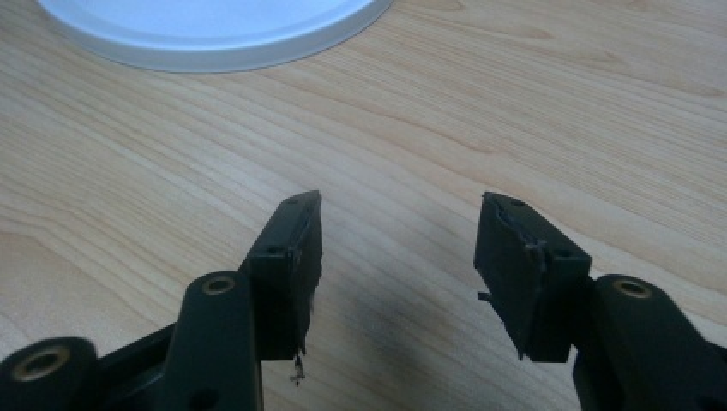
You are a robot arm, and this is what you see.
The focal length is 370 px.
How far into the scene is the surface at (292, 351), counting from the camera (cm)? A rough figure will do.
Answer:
Somewhere near 8 cm.
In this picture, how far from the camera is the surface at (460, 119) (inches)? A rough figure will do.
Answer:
It's roughly 7 in from the lens.
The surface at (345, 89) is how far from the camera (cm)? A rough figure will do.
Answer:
Close to 17 cm.
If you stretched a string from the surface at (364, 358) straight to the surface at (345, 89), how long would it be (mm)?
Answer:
Somewhere around 116 mm.
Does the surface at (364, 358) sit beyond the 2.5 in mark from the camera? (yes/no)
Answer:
yes
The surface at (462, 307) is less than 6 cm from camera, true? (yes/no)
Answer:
no
